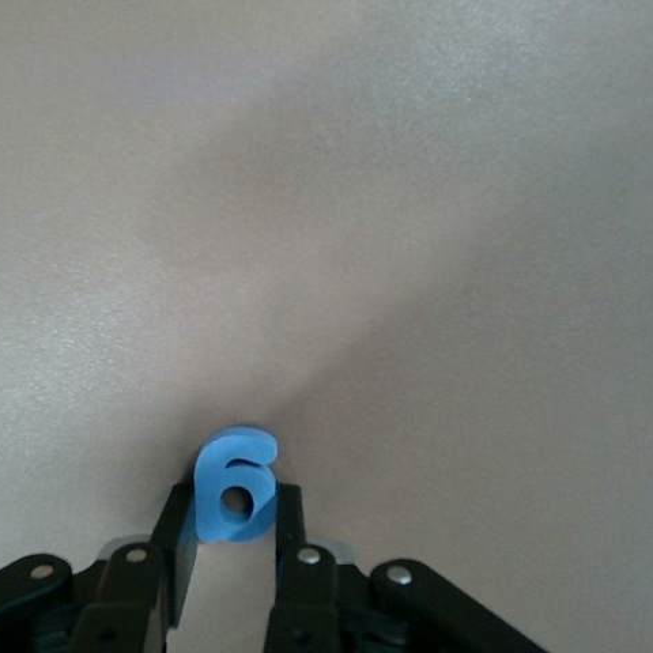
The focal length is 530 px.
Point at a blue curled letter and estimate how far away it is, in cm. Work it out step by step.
Pixel: (234, 459)
Edge pixels: (234, 540), (236, 426)
Span in pixels = √((236 - 234)² + (540 - 426)²) = 114 px
Actual span ≈ 3.3 cm
Distance from the camera = focal length × actual span / span in pixels = 530 × 3.3 / 114 = 15.3 cm
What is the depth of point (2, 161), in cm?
14.6
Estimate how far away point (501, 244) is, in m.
0.148
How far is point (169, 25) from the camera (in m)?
0.140
